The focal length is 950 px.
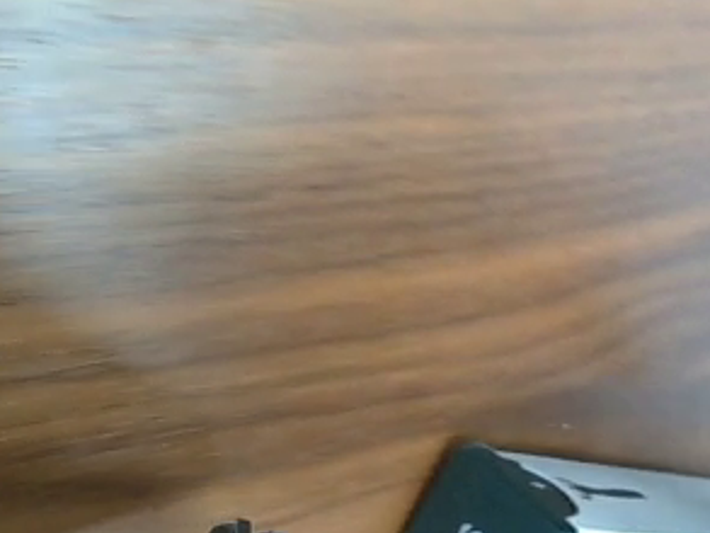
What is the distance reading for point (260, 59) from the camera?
135 millimetres

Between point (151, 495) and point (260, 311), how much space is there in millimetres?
36

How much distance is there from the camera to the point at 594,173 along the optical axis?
0.183 meters

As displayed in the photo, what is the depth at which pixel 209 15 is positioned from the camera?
12.9cm

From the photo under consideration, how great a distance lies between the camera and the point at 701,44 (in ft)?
0.610

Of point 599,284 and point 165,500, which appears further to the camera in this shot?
point 599,284

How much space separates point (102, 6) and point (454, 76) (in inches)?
2.31

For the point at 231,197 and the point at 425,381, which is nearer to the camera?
the point at 231,197

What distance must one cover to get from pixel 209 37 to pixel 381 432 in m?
0.082

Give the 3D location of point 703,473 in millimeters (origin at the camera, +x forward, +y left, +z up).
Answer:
(255, -94, -56)

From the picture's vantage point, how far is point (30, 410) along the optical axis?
0.135 meters

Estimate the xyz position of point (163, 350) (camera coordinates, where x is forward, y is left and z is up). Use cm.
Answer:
(14.4, 3.0, -1.3)

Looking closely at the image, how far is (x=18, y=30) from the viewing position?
0.116m

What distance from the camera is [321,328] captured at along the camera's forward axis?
0.160 meters

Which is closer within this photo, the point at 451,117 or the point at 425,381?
the point at 451,117

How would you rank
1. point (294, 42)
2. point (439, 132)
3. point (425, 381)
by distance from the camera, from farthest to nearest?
point (425, 381) → point (439, 132) → point (294, 42)

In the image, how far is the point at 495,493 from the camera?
181 mm

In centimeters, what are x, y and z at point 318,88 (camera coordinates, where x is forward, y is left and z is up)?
(14.3, 0.6, 2.6)

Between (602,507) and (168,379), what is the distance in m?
0.091

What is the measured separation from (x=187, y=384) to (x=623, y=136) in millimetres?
94

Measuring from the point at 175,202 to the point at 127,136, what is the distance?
0.041 ft

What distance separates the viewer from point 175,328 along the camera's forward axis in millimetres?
144

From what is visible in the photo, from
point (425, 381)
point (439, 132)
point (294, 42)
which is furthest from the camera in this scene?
point (425, 381)
